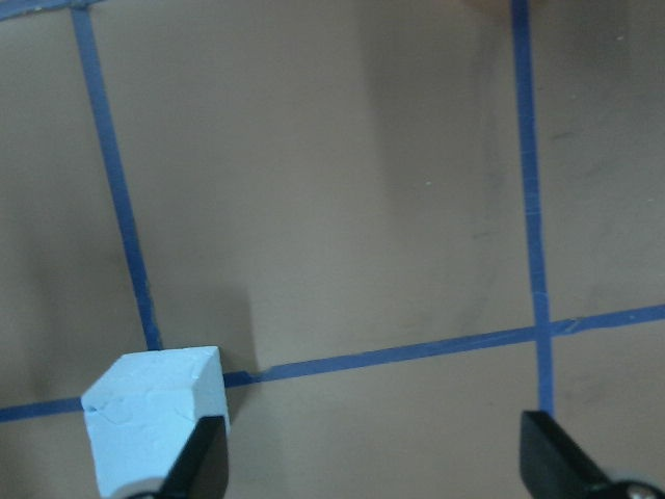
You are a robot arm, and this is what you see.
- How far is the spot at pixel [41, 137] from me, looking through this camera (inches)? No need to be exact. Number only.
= 12
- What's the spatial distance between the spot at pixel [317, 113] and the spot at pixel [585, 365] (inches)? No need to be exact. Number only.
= 10
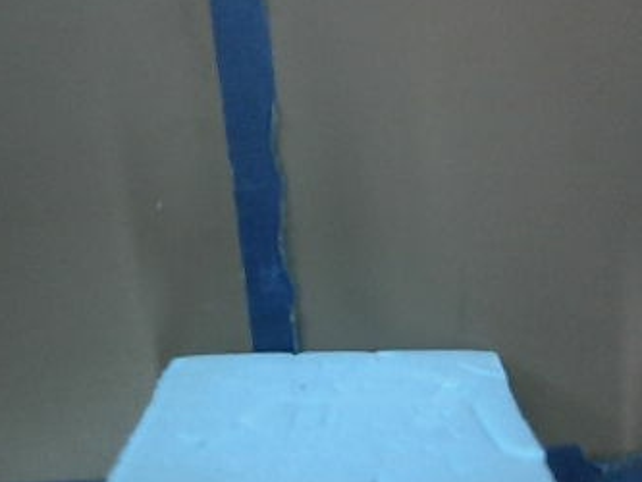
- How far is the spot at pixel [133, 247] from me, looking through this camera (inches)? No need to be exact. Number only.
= 7
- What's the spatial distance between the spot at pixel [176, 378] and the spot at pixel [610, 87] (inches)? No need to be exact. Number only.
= 4
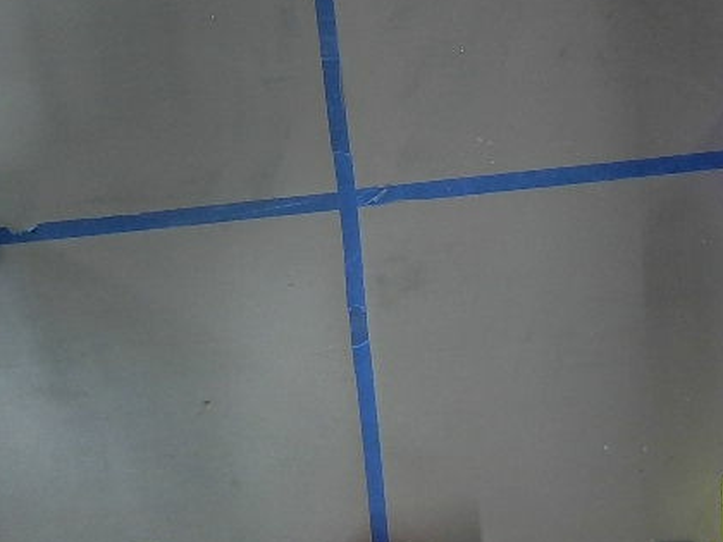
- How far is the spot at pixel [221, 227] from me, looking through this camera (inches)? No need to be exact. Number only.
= 18
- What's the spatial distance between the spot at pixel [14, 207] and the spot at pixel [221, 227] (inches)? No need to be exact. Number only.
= 5
